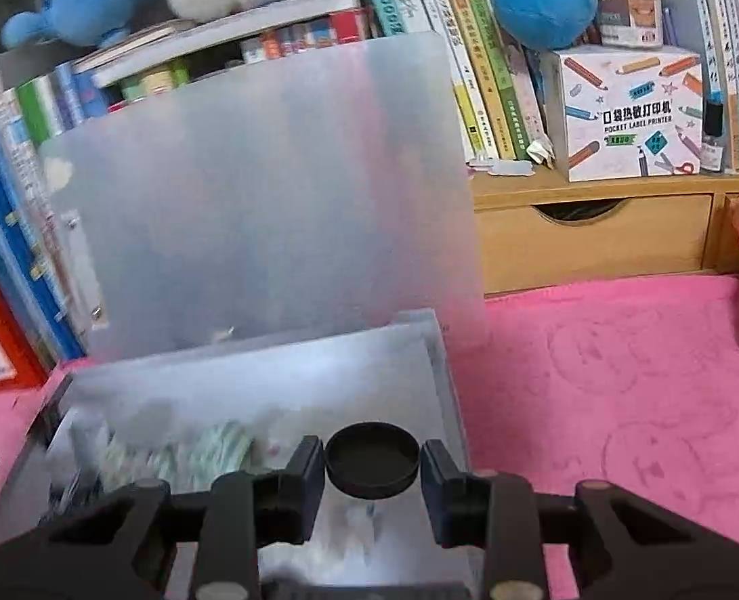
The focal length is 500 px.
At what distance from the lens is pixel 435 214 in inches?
12.96

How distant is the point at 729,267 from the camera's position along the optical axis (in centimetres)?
35.1

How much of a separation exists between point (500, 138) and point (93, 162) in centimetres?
32.2

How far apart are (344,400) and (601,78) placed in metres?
0.283

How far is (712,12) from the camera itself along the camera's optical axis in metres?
0.269

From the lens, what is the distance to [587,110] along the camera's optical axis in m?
0.316

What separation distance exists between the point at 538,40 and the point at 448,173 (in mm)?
120

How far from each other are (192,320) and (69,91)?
213 mm

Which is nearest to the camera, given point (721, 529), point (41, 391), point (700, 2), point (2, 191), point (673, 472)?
point (721, 529)

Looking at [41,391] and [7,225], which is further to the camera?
[41,391]

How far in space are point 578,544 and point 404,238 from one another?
27.4 cm

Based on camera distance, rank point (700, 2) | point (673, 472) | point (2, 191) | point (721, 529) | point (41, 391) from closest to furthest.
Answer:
1. point (721, 529)
2. point (673, 472)
3. point (700, 2)
4. point (2, 191)
5. point (41, 391)

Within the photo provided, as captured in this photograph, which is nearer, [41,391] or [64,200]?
[64,200]

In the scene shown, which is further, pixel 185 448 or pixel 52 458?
pixel 52 458

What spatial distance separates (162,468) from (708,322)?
0.379 m

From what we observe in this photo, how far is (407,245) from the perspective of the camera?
1.112 feet

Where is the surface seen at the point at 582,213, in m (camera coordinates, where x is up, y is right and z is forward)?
(0.067, 0.160, 0.353)

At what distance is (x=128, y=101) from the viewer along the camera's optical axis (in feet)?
1.120

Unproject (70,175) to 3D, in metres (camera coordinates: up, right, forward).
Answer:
(0.100, -0.232, 0.337)

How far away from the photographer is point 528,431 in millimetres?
280

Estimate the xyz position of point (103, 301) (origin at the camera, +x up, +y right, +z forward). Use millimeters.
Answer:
(1, -213, 365)

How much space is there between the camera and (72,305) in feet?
1.305

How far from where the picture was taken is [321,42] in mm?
322
